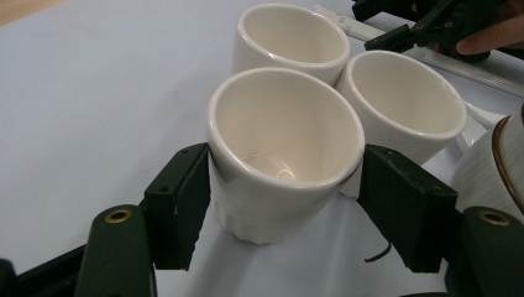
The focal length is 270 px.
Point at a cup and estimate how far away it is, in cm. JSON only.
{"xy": [284, 134], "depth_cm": 14.6}
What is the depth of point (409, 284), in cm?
14.3
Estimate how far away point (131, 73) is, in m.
0.200
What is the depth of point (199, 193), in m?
0.083
